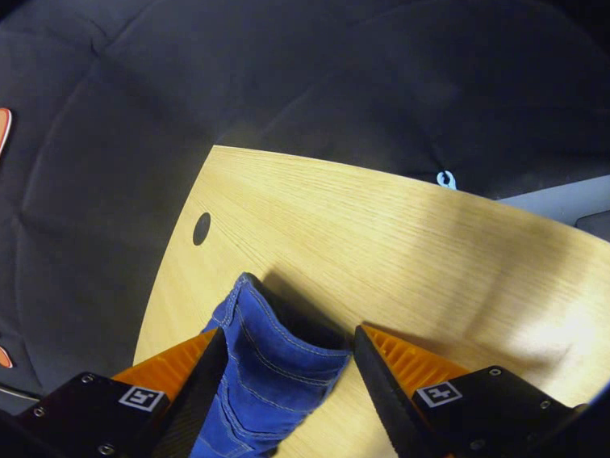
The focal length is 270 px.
- range to the jeans at (265, 380): 13 centimeters
- the jeans at (265, 380)–the spot at (367, 276) distance: 9 centimeters
- the spot at (240, 350) distance to camera: 15 centimeters
